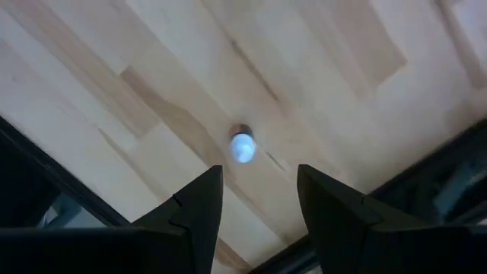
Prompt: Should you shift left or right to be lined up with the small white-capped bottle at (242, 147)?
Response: left

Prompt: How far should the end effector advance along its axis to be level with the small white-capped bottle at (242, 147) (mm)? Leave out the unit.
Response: 68

